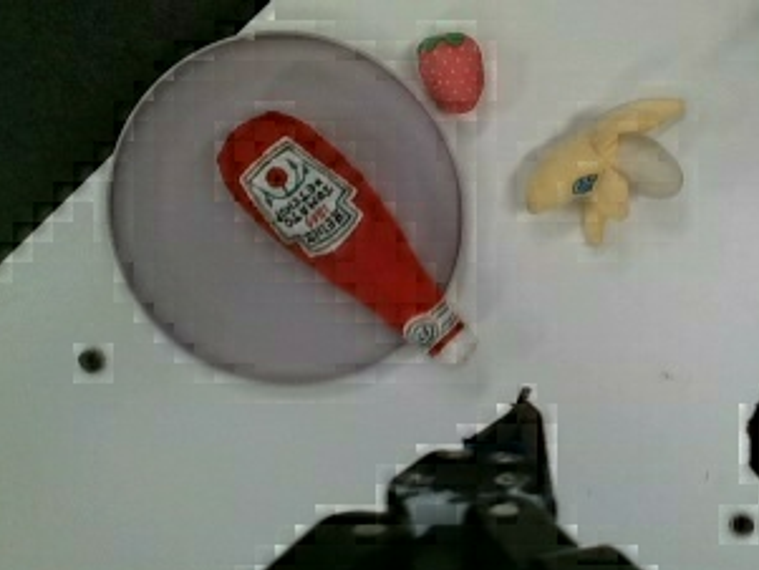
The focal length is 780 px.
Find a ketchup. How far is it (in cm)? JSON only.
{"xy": [336, 228], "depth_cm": 48.9}
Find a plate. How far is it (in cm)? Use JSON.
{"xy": [192, 276], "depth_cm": 53.6}
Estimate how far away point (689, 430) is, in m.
0.56
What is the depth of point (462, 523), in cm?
10.8
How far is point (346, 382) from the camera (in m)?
0.55
